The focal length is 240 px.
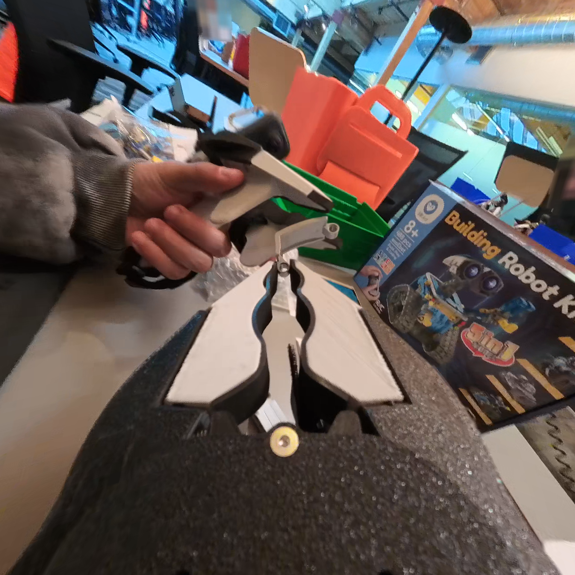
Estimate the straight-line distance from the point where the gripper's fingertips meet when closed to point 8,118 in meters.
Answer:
0.205

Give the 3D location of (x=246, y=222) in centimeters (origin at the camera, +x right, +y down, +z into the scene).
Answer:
(-3.6, -5.7, 21.1)

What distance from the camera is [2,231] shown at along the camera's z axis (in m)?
0.162

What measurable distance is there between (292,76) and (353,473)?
1.104m

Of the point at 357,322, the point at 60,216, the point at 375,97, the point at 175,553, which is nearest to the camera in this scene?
the point at 175,553

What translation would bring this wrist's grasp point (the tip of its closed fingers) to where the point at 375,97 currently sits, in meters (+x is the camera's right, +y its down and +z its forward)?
(0.196, -0.406, 0.382)

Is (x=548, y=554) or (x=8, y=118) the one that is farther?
(x=548, y=554)

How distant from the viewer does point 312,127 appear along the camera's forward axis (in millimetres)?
582

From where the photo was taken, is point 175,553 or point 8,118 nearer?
point 175,553

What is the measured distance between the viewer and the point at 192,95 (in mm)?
1020

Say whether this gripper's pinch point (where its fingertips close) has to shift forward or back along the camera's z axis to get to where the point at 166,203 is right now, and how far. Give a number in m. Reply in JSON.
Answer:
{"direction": "forward", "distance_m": 0.040}

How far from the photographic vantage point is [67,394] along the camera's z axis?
166 millimetres

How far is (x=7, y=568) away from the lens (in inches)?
4.44

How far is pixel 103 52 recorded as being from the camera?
9.219ft

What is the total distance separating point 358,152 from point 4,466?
27.68 inches

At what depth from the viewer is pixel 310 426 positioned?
235 mm

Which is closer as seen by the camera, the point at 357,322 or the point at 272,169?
the point at 357,322

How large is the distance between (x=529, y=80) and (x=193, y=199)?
18.449ft

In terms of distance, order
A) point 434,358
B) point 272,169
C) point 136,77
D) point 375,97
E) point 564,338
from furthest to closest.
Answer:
1. point 136,77
2. point 375,97
3. point 434,358
4. point 564,338
5. point 272,169

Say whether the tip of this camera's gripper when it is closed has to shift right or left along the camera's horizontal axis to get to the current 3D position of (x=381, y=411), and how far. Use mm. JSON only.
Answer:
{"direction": "right", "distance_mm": 25}

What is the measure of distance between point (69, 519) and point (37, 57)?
1.154 m

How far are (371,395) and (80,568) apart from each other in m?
0.062

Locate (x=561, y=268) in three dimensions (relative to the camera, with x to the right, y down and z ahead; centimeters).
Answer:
(31.5, -2.2, 27.7)

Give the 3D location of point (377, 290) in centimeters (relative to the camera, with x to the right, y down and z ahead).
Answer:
(17.6, 0.6, 47.4)

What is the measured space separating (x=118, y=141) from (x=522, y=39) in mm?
4832

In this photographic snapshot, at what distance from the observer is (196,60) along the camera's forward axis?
232.8 centimetres

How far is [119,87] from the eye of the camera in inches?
83.16
